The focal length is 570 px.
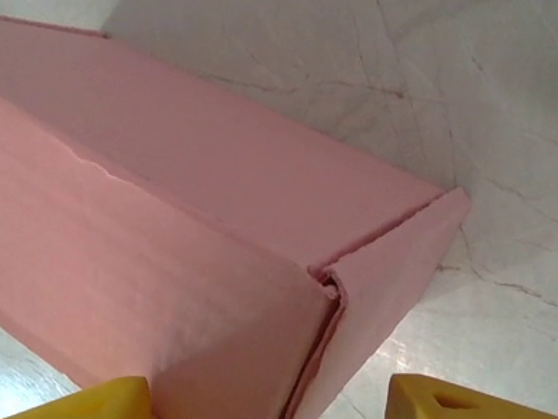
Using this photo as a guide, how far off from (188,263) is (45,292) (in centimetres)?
3.3

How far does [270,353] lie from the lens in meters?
0.09

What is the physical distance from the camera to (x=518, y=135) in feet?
0.52

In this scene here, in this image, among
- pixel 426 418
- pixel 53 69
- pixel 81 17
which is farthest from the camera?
pixel 81 17

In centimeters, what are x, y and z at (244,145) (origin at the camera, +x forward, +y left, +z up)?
(13.7, 0.8, 1.6)

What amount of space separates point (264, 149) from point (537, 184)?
3.06 inches

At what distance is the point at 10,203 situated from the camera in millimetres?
106

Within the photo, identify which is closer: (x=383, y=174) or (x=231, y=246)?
(x=231, y=246)

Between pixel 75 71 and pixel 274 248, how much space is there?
0.09 meters

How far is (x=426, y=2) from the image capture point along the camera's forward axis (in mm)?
163

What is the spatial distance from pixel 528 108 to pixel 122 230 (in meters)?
0.12

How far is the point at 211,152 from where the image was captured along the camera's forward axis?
0.12m

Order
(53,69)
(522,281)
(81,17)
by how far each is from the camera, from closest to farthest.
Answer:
1. (53,69)
2. (522,281)
3. (81,17)

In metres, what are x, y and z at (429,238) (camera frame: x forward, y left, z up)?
(0.135, -0.035, -0.007)

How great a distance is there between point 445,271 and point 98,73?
0.12 metres

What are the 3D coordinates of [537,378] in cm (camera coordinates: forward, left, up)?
(16.7, -7.5, -4.9)

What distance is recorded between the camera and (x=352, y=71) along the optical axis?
0.580 feet

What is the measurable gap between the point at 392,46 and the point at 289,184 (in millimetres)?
74

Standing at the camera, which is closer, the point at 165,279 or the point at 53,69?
the point at 165,279

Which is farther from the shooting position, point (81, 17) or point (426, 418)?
point (81, 17)

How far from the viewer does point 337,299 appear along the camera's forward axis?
3.26 inches

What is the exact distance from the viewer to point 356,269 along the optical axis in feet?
0.30

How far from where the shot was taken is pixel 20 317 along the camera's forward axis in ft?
0.35
